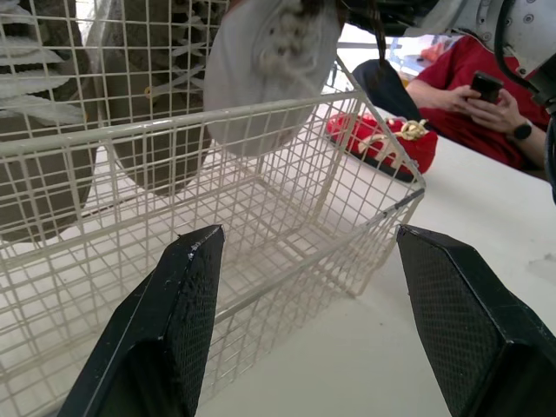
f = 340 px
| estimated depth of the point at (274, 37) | 16.8 centimeters |
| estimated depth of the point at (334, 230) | 34.3 centimeters |
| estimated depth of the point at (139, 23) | 18.4 centimeters |
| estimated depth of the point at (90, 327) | 21.1 centimeters |
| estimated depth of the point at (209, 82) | 18.0 centimeters |
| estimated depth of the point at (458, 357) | 6.9 centimeters |
